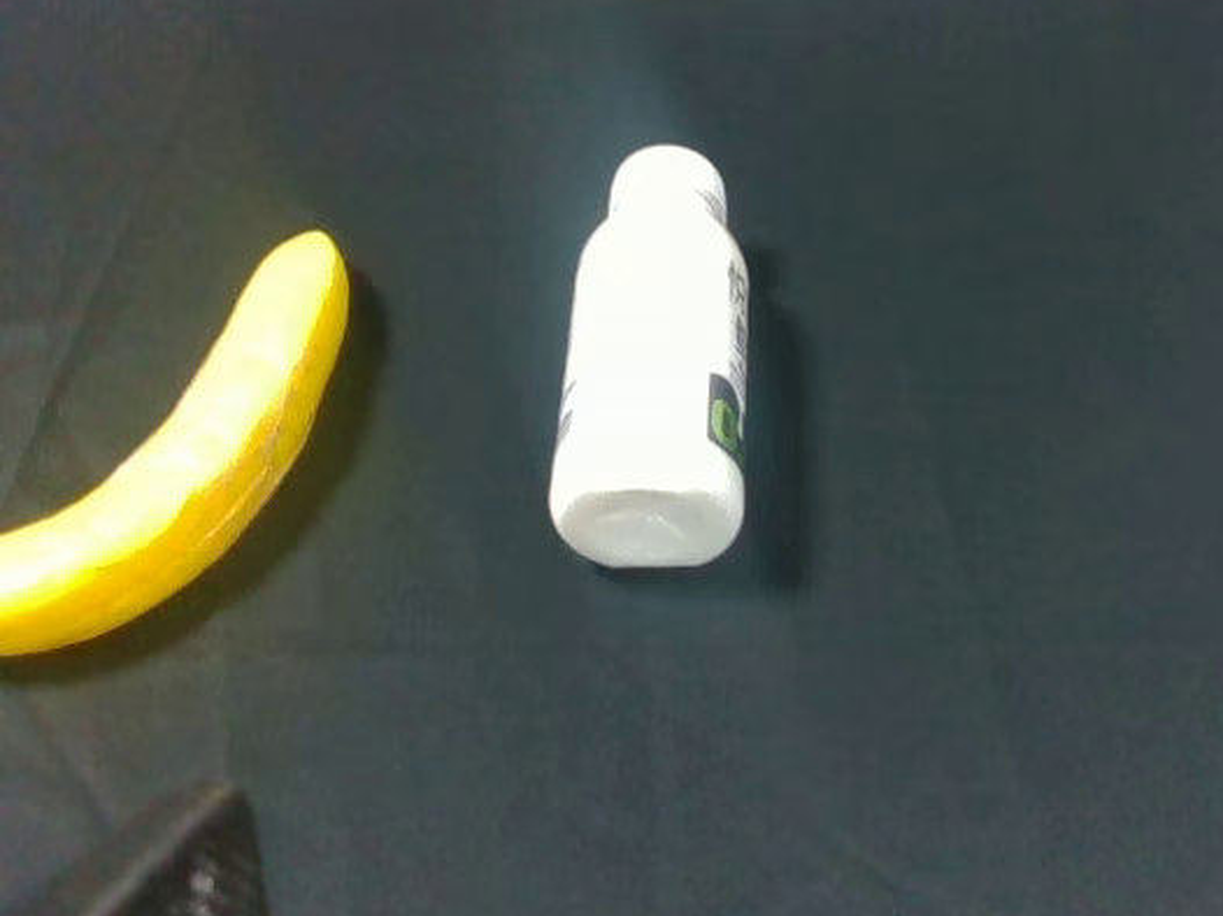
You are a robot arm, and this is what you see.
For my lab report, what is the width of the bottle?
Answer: approx. 5.6 cm
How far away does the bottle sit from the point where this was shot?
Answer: approx. 42.1 cm
